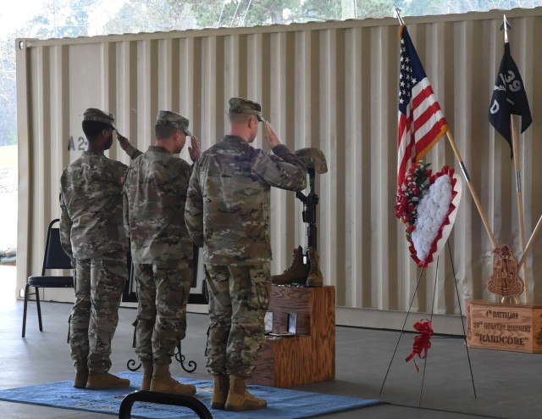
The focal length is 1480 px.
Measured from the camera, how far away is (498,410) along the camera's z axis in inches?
321

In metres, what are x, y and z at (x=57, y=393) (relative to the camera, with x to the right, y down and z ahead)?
(-1.26, 1.09, 8.76)

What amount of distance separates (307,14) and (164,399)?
1191cm

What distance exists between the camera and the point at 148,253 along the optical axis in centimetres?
846

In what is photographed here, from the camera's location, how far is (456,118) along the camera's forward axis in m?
12.9

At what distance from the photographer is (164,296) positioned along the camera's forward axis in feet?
27.6

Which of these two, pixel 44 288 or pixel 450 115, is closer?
pixel 450 115

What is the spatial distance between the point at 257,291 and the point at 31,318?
22.2ft

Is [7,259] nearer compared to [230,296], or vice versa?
[230,296]

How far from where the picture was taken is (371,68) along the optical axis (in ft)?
44.3

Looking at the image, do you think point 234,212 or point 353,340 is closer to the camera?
point 234,212

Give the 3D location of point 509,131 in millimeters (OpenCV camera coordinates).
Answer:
(1944, -639, 12101)

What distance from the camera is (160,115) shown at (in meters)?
8.60

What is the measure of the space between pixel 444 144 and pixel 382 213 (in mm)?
929

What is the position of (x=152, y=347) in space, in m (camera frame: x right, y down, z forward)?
(-0.68, 0.79, 8.56)

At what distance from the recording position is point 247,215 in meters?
7.99

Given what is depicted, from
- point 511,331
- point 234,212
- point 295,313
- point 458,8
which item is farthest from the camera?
point 458,8

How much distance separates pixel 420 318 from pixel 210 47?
12.0 ft

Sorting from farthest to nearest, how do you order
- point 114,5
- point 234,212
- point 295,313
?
point 114,5 > point 295,313 > point 234,212

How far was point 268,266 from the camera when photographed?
26.7 ft

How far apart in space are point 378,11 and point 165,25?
3531 millimetres

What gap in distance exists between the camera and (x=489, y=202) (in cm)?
1265

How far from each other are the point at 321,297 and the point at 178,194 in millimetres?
1499
